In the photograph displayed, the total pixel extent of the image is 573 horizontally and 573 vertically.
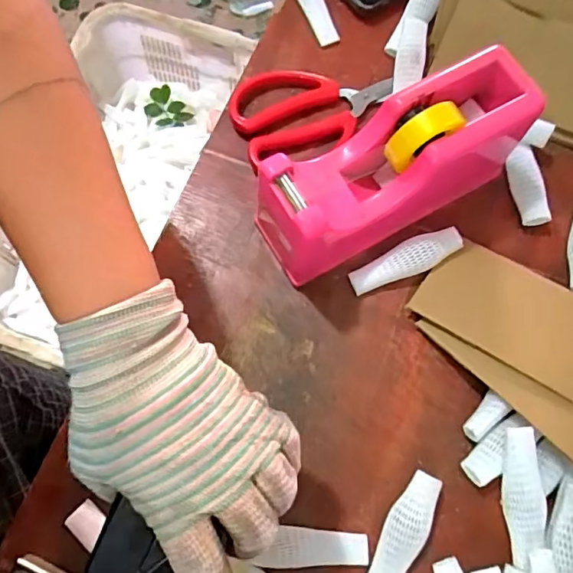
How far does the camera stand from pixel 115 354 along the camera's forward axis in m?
0.240

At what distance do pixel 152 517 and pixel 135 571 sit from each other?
3.3cm

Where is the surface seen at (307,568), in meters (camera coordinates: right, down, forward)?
(0.014, 0.186, 0.341)

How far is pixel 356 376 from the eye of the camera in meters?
0.384

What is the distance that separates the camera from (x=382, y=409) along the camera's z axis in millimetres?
378

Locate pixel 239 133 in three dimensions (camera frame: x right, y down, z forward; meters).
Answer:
(-0.039, -0.128, 0.434)

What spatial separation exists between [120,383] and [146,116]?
0.968 metres

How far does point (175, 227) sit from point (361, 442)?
0.719 feet

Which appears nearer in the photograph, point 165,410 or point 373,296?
point 165,410

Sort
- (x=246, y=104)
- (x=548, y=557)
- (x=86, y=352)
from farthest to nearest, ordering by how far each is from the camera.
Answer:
(x=246, y=104) → (x=548, y=557) → (x=86, y=352)

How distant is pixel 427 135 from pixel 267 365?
0.637ft

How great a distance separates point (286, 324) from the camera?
39.5cm

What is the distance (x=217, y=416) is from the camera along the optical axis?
25.1 centimetres

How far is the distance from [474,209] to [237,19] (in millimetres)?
1250

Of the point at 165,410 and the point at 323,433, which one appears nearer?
the point at 165,410

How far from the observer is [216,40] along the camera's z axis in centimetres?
102.3

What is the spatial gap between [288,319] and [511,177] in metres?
0.214

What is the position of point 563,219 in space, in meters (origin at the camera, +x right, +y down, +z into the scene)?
(0.224, -0.054, 0.419)

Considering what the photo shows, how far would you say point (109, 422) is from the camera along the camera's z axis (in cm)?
24.1

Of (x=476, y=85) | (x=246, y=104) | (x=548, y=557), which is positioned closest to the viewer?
(x=548, y=557)

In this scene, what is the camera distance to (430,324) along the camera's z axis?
38.4 centimetres

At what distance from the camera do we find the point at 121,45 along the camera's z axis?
1.090m

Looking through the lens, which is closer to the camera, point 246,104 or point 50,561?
point 50,561
